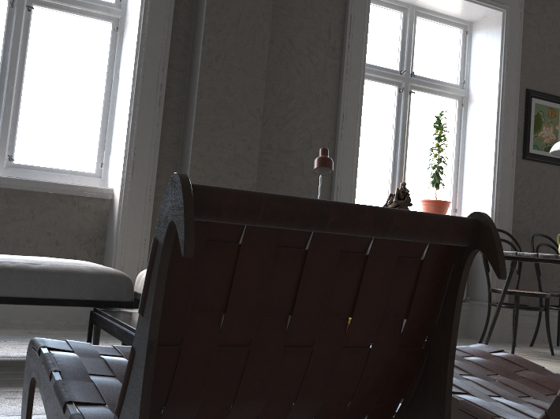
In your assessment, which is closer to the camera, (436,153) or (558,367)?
(558,367)

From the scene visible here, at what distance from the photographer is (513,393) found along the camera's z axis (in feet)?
5.81

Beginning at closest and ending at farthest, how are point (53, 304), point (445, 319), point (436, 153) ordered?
point (445, 319) → point (53, 304) → point (436, 153)

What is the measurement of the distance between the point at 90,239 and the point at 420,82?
3073 mm

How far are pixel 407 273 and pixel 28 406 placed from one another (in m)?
0.96

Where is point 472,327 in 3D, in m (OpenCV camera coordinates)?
(1.59, 0.97, 5.83)

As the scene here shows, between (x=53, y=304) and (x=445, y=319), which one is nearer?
(x=445, y=319)

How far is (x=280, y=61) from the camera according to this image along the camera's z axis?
4.87 metres

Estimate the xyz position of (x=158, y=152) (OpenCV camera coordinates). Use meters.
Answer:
(-0.77, -0.36, 4.42)

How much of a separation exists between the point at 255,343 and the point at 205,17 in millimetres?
3694

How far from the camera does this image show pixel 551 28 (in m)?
6.13

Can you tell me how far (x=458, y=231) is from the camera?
1051 mm

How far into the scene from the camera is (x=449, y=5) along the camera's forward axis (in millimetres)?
5813

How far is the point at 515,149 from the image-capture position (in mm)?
5862

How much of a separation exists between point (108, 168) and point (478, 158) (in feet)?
10.3

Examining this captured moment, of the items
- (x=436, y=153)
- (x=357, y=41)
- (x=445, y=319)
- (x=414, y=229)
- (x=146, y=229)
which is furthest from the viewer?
(x=436, y=153)

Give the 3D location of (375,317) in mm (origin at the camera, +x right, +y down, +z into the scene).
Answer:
(146, 167, 1085)

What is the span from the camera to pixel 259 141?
15.7 feet

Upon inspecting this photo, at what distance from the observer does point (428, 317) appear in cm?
113

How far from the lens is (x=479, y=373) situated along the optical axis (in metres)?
1.90

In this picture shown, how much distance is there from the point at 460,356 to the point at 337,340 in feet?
3.65

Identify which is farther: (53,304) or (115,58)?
(115,58)

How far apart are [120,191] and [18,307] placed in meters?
0.92
